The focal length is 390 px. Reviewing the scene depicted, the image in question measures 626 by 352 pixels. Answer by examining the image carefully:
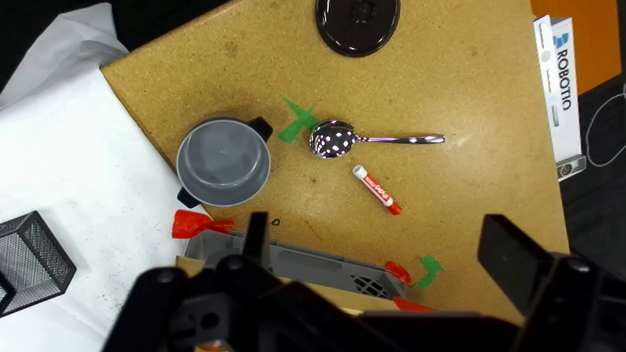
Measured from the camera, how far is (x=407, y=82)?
0.605 metres

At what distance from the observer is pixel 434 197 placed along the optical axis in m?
0.694

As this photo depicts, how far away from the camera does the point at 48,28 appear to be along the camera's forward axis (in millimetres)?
615

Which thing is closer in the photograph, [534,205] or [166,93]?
[166,93]

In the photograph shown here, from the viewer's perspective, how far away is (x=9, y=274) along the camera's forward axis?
1.822 feet

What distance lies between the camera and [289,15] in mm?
528

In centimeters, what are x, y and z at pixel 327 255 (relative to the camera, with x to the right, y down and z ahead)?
(2.5, 13.7, 67.0)

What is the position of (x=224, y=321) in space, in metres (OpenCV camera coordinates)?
(-0.026, 0.043, 0.115)

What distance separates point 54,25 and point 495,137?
0.750 metres

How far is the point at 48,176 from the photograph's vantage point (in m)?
0.522

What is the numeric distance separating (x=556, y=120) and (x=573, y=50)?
176 millimetres

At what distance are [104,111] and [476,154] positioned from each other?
58.8 cm

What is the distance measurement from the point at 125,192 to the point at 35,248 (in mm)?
129

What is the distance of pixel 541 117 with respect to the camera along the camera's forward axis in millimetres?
691

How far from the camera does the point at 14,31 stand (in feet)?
3.647

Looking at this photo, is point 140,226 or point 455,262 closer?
point 140,226

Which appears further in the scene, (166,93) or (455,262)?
(455,262)
